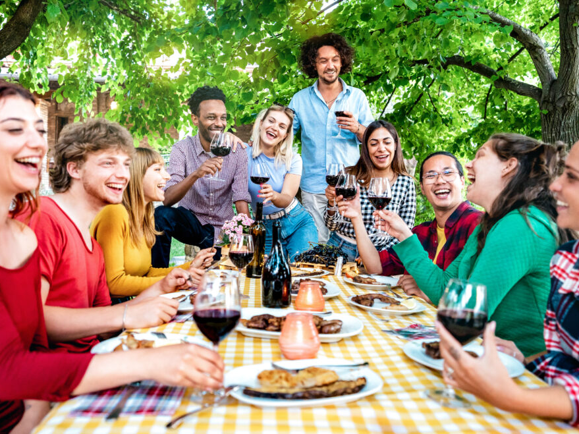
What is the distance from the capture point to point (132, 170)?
2788 millimetres

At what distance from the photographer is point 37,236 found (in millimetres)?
1622

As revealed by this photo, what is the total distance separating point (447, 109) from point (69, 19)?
6.69 metres

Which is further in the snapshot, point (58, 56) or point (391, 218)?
point (58, 56)

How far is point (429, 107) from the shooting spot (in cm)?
701

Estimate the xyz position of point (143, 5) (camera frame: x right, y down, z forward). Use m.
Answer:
(-2.01, -2.90, 6.36)

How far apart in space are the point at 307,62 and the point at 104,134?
367 cm

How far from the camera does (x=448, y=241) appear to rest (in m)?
2.82

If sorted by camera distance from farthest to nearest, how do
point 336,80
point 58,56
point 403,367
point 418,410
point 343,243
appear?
point 58,56 → point 336,80 → point 343,243 → point 403,367 → point 418,410

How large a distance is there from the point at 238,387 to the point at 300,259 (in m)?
2.30

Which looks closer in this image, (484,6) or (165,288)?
(165,288)

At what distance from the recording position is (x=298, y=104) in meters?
4.76

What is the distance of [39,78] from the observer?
22.4ft

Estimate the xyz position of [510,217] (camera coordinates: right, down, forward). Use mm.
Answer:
(852, 0, 1820)

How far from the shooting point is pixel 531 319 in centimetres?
181

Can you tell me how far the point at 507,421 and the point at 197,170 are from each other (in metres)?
3.11

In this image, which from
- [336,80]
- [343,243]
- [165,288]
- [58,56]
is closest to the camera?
[165,288]

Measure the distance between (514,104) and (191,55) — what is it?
5285 millimetres

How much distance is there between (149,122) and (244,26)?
326 centimetres

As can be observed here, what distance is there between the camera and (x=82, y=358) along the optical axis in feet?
3.29

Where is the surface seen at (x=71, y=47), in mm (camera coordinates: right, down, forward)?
(-3350, -2600, 7092)

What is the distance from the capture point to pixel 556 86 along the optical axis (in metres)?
5.80

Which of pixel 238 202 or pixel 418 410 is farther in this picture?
pixel 238 202
